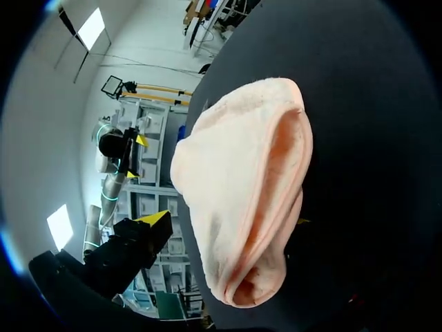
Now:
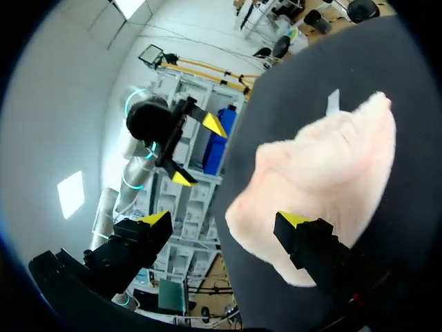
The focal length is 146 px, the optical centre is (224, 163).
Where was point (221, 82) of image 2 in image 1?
[175, 102]
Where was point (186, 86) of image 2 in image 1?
[146, 110]
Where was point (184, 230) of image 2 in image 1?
[170, 246]
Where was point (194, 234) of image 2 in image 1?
[180, 249]
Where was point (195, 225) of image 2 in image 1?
[179, 240]
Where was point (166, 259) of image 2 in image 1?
[161, 279]
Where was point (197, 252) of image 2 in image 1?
[189, 267]
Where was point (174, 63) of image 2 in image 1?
[133, 90]
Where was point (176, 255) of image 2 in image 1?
[170, 274]
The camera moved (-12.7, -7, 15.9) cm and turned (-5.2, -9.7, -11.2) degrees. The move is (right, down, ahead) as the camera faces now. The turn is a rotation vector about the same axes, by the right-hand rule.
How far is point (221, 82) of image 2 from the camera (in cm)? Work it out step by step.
Same point in image 1: (175, 102)
Lens distortion: too large to triangulate
Estimated depth ≈ 150.6 cm
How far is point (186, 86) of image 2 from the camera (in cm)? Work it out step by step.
Same point in image 1: (146, 110)
Lens distortion: too large to triangulate
Estimated depth ≈ 165.4 cm
